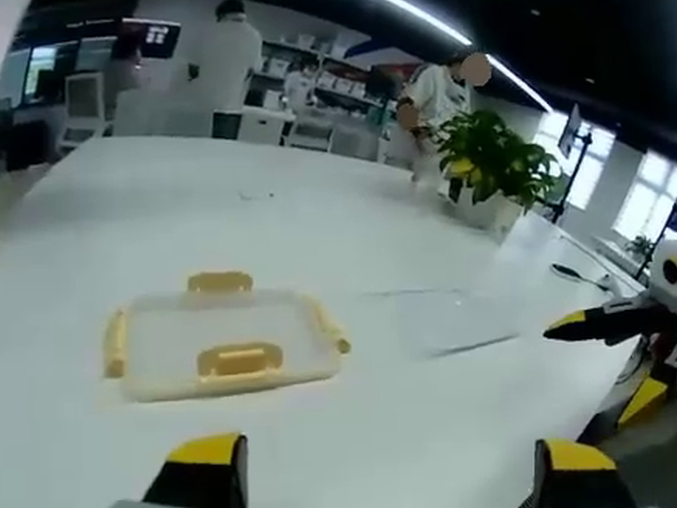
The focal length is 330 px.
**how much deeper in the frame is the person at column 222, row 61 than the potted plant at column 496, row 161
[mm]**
1287

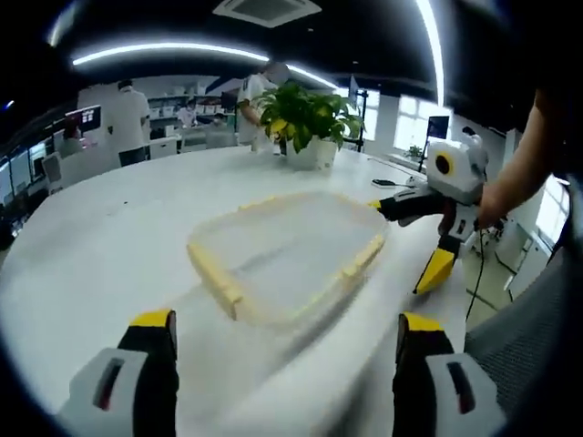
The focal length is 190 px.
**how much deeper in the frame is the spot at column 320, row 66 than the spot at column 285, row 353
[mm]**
3743

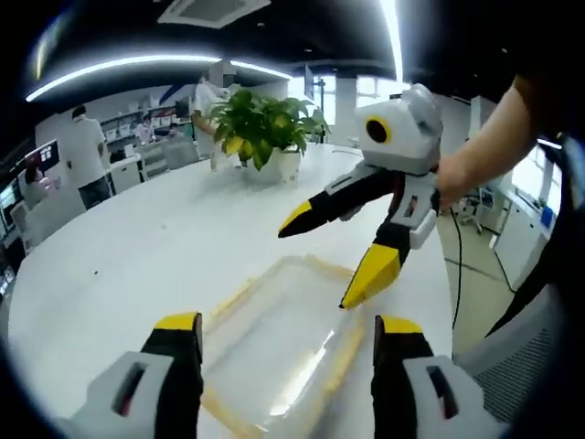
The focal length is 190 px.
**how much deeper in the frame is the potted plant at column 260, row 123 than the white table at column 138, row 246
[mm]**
175

